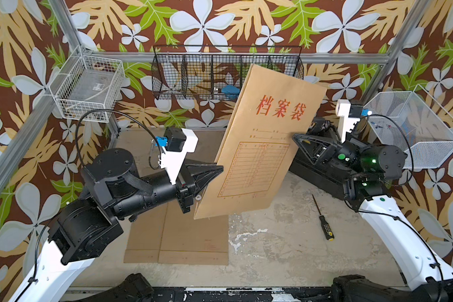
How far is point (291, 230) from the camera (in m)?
0.918
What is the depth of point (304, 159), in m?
0.537
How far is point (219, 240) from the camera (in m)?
0.878
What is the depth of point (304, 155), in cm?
53.8
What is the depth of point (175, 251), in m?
0.845
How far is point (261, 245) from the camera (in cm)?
87.2
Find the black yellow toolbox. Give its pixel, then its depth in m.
(326, 175), 0.921 m
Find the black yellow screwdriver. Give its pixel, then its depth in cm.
(327, 230), 88.0 cm
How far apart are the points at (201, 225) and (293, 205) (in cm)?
37.0
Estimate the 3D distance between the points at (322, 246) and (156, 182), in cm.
71.8
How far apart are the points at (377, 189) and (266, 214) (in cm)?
45.8
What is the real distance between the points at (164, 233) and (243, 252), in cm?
29.5
